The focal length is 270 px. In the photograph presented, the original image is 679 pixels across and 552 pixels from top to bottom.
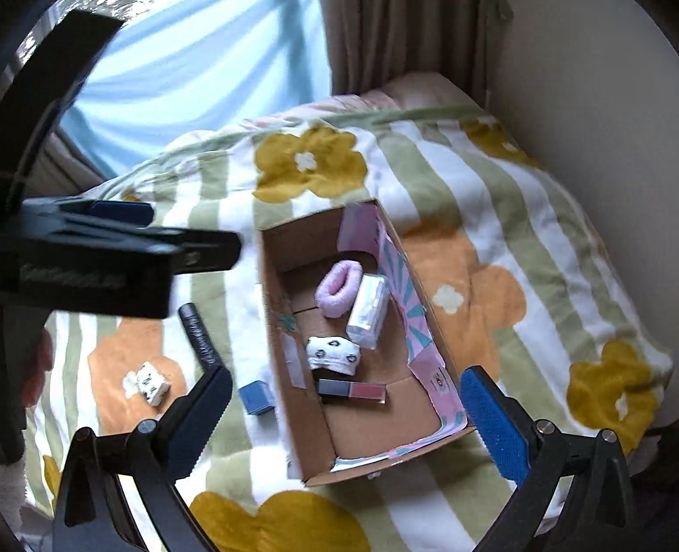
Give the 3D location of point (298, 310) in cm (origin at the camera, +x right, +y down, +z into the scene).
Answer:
(-6.2, 5.1, 39.6)

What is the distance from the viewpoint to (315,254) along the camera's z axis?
0.42 metres

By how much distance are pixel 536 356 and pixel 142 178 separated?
3.124 feet

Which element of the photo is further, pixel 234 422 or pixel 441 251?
pixel 441 251

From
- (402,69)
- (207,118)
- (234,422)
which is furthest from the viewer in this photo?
(207,118)

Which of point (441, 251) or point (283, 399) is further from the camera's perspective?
point (441, 251)

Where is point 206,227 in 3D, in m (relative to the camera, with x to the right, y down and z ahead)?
(-0.250, -0.094, 0.460)

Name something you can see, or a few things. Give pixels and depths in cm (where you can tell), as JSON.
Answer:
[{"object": "curtain", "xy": [388, 39]}, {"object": "pink fluffy scrunchie", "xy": [338, 288], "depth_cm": 37.1}, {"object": "white spotted cloth roll", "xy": [333, 354], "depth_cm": 32.0}, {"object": "open cardboard box", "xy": [274, 308], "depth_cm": 31.0}, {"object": "small white patterned packet", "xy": [150, 383], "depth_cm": 32.4}, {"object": "small blue box", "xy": [256, 398], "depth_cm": 30.7}]

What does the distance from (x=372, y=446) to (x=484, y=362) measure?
0.608 feet

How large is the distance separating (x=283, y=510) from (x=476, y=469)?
0.23 m

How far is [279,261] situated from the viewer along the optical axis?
40.6 centimetres

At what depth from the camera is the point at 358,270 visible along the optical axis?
36.9 centimetres

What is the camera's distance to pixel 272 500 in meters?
0.23

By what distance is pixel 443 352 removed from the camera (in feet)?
0.81

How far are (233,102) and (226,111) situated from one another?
4.2cm

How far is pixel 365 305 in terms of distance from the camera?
0.34 meters

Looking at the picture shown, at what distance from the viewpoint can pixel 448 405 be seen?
0.25 meters

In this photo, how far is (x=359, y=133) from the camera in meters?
0.56
